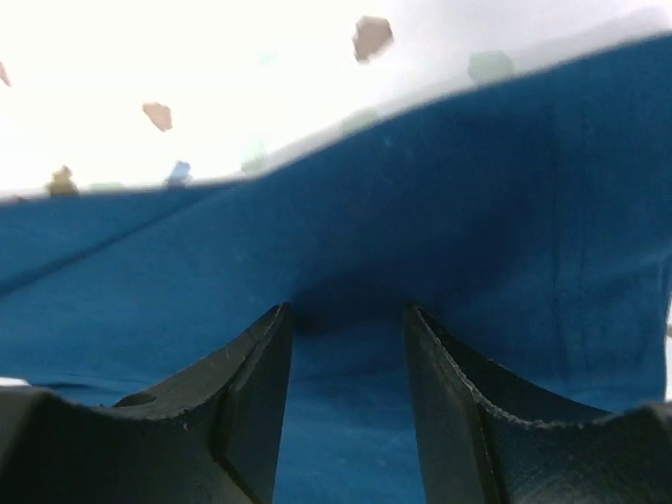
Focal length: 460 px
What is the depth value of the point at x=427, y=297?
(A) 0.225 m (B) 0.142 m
B
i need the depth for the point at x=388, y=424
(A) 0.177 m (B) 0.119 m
A
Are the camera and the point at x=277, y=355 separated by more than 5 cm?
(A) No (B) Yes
B
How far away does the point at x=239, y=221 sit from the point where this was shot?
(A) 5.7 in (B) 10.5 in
A
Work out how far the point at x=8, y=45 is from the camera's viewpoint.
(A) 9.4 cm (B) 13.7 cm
B
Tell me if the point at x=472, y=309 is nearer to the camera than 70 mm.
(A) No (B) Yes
A
